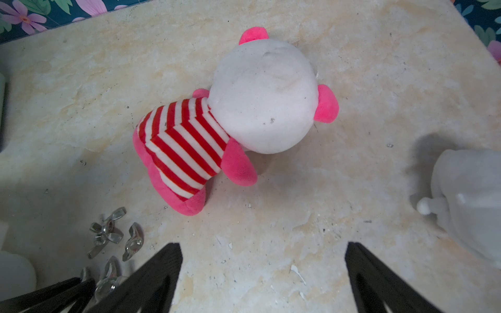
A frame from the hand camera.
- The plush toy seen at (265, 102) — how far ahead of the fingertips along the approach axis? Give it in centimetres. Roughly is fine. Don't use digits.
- Nine centimetres
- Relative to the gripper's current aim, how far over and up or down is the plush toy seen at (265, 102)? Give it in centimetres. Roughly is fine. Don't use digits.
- Right: one centimetre; up: six centimetres
